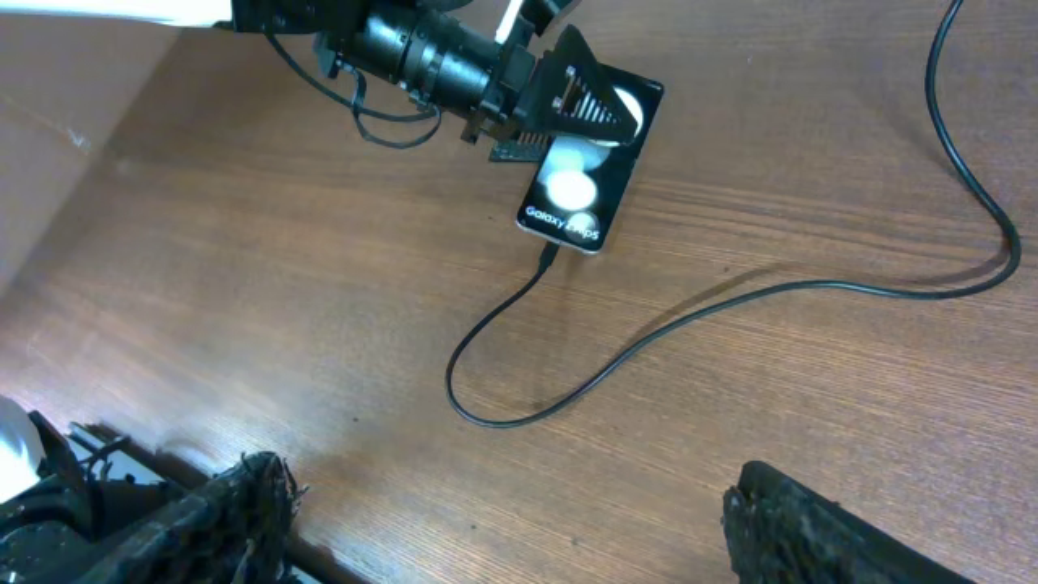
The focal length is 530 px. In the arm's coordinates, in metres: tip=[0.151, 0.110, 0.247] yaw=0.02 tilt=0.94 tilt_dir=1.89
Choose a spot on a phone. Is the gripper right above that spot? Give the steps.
Phone: pixel (571, 203)
Spot straight below the gripper: (677, 525)
Gap right in the picture ≈ -0.053 m
Gap up in the picture ≈ 0.239 m
Picture right, in the arm's axes = (cos(yaw), sin(yaw)) = (cos(0.02), sin(0.02)) = (1.000, 0.020)
Picture up, in the arm's axes = (-sin(yaw), cos(yaw)) = (-0.020, 1.000)
Move = gap right × picture right + gap up × picture up = -0.053 × (1.000, 0.020) + 0.239 × (-0.020, 1.000) = (-0.058, 0.238) m
Goal = tip + move = (0.151, 0.110) + (-0.058, 0.238) = (0.093, 0.348) m
Distance to move = √((-0.058)² + 0.238²) = 0.245 m
Lined up (within 0.02 m)? 0.245 ≥ 0.02, so no
